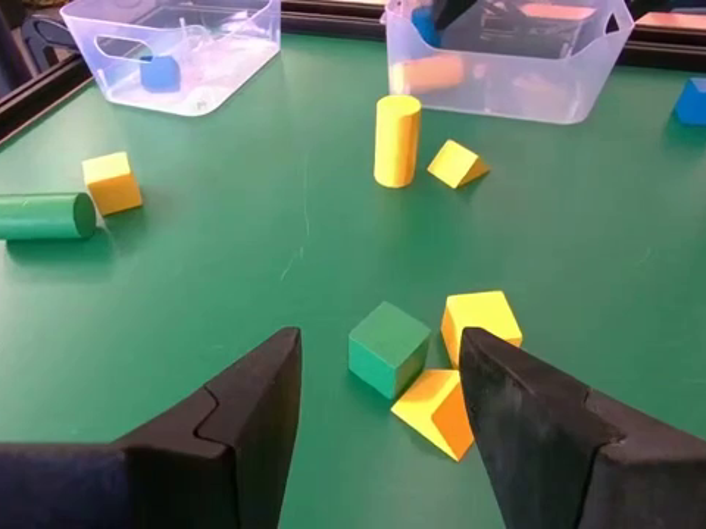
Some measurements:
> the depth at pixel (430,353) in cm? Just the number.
25.9
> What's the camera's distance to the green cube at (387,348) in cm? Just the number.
22.5
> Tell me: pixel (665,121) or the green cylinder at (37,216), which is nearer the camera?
green cylinder at (37,216)
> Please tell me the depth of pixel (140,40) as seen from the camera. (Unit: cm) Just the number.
39.1
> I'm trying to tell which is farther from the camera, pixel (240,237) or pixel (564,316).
pixel (240,237)
